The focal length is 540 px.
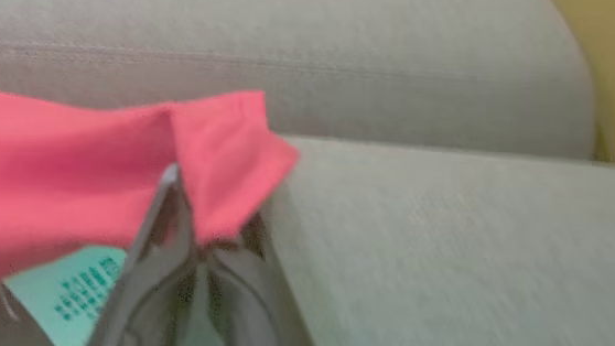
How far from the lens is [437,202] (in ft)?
0.753

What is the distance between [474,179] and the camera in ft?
0.815

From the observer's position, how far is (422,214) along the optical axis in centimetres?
22.1

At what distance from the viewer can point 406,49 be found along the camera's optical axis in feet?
1.235

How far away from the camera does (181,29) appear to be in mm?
353

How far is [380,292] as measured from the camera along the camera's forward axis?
7.30 inches

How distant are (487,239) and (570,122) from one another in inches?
9.38

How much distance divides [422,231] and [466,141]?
0.649ft

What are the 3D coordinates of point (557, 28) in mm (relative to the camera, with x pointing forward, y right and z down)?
(434, 181, -108)

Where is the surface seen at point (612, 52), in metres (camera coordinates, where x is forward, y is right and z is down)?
(0.455, 0.227, -0.093)

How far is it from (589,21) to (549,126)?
0.430ft

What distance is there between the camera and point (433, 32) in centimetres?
38.7

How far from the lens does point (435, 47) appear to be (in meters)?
0.381

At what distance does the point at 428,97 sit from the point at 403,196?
0.544ft

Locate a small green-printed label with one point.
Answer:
(69, 301)
